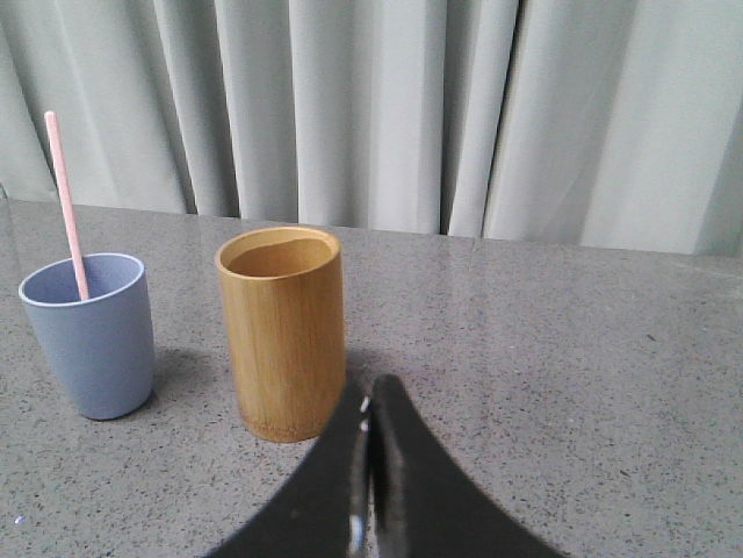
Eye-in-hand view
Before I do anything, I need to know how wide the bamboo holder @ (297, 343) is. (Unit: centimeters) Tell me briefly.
The bamboo holder @ (297, 343) is roughly 7.6cm across.
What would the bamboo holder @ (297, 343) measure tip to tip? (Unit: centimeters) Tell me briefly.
The real-world length of the bamboo holder @ (297, 343) comes to approximately 14.6cm.
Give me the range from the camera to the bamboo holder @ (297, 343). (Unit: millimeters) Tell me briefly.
Relative to the camera, the bamboo holder @ (297, 343) sits at a depth of 357mm.
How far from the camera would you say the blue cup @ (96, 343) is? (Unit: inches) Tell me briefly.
The blue cup @ (96, 343) appears at a camera distance of 14.9in.
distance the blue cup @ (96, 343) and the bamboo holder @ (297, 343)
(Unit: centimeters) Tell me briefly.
The estimated distance from the bamboo holder @ (297, 343) to the blue cup @ (96, 343) is 13.5cm.
